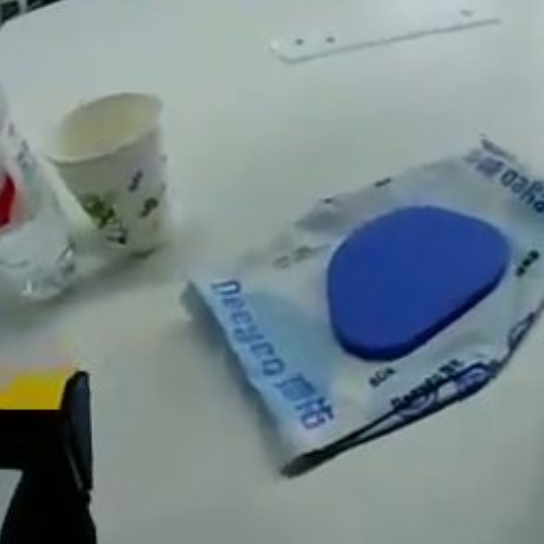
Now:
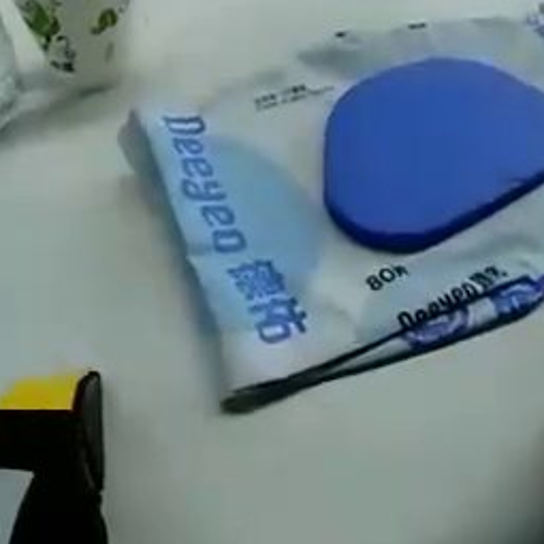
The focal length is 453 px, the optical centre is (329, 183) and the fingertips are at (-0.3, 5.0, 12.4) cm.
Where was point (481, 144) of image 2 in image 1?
[438, 271]
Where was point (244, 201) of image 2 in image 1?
[278, 338]
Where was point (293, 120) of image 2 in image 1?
[303, 274]
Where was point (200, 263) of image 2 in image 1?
[257, 383]
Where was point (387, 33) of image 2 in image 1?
[361, 192]
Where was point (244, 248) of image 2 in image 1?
[283, 369]
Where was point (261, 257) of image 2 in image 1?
[295, 373]
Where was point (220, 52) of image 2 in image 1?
[234, 213]
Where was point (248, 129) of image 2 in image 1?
[272, 284]
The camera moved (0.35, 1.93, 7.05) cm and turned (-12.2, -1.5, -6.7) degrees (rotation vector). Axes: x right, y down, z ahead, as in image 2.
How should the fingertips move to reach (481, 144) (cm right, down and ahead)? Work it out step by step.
In image 1: (438, 271)
Lens distortion: too large to triangulate
Depth by eye ≈ 16.1 cm
Right of the camera ≈ 5.6 cm
Down from the camera ≈ -1.5 cm
From the fingertips = (right, down, depth) − fingertips = (5.6, -1.5, 16.1) − (-0.3, 5.0, 12.4) = (5.9, -6.5, 3.7) cm
Between the fingers? no
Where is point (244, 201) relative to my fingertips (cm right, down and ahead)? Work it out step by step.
In image 1: (278, 338)
Lens distortion: too large to triangulate
Depth by eye ≈ 14.7 cm
Right of the camera = (x − centre x) × depth / focal length = (244 − 329) × 14.7 / 453 = -2.8 cm
Down from the camera = (y − centre y) × depth / focal length = (201 − 183) × 14.7 / 453 = 0.6 cm
From the fingertips = (right, down, depth) − fingertips = (-2.8, 0.6, 14.7) − (-0.3, 5.0, 12.4) = (-2.5, -4.4, 2.3) cm
Between the fingers? no
